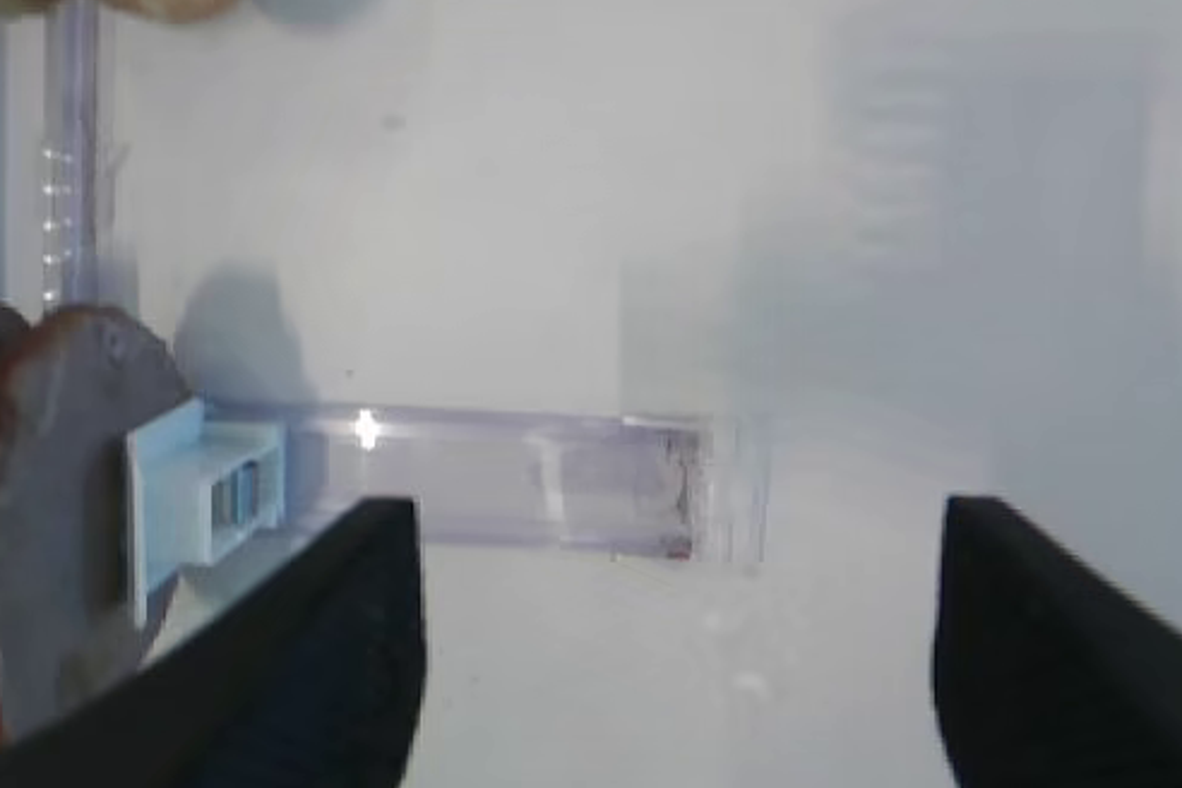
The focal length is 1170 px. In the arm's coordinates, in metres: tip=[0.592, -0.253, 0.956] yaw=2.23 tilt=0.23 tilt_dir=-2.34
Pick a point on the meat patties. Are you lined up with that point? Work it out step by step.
Meat patties: pixel (15, 517)
Where the gripper would land: (696, 334)
Offset right in the picture ≈ -0.120 m
Offset up in the picture ≈ -0.022 m
Picture right, in the arm's axes = (cos(yaw), sin(yaw)) = (cos(2.23), sin(2.23)) = (-0.612, 0.790)
Picture up, in the arm's axes = (-sin(yaw), cos(yaw)) = (-0.790, -0.612)
Move = offset right · picture right + offset up · picture up = -0.120 · (-0.612, 0.790) + (-0.022) · (-0.790, -0.612) = (0.091, -0.081) m
Goal = tip + move = (0.592, -0.253) + (0.091, -0.081) = (0.683, -0.334) m
Length of the move = √(0.091² + (-0.081)²) = 0.122 m
Lined up (within 0.02 m)? 0.122 ≥ 0.02, so no
